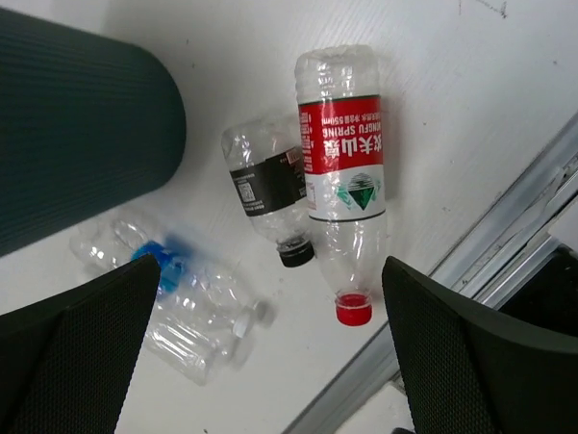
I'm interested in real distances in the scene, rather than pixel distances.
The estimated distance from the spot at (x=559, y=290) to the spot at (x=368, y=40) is 251 mm.
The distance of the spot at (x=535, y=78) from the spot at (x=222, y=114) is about 265 mm.
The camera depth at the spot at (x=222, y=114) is 374 mm.
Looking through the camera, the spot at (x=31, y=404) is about 75 mm away.
